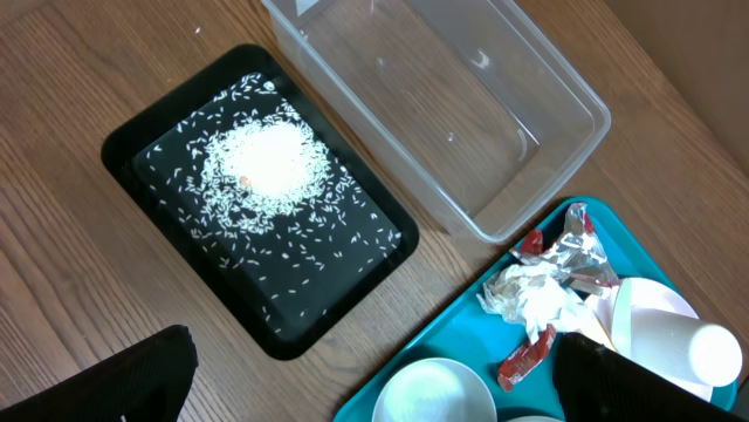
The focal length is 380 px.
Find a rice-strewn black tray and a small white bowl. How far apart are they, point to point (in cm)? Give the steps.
Rice-strewn black tray: pixel (289, 267), depth ≈ 39.2 cm
Small white bowl: pixel (435, 392), depth ≈ 39.4 cm
Gap in the image plane ≈ 19.9 cm
Depth gap = 39.4 − 39.2 = 0.2 cm
Distance = √(gap in the image plane² + depth gap²) = √(19.9² + 0.2²) = 19.9 cm
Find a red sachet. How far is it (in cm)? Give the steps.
Position in the image: (529, 355)
Edge pixels: (499, 384), (555, 328)
Span in pixels = √((555 − 499)² + (384 − 328)²) = 79 px
Physical span ≈ 8.3 cm
Distance = focal length × physical span ÷ span in pixels = 380 × 8.3 ÷ 79 = 39.9 cm
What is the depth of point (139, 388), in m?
0.07
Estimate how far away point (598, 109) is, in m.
0.36
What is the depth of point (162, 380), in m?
0.08
